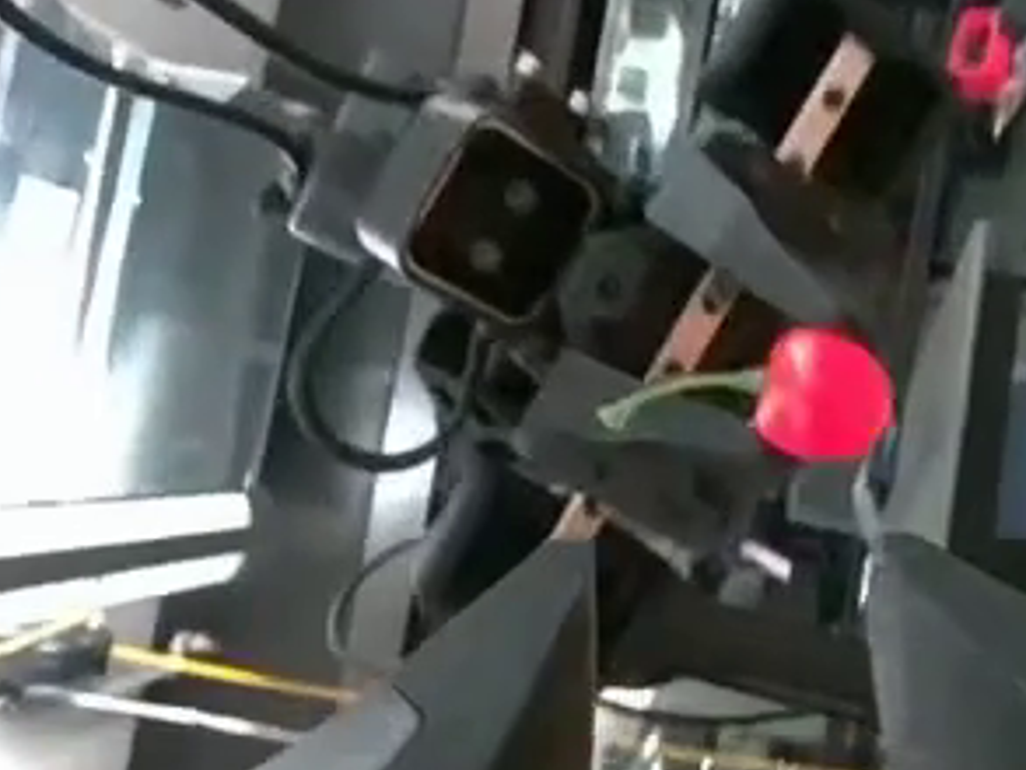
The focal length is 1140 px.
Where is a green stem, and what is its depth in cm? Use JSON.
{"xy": [681, 383], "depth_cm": 27.4}
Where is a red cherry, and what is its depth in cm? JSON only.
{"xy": [831, 397], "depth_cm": 20.9}
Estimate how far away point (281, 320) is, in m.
3.519
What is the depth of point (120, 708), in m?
3.289
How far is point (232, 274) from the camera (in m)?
3.208
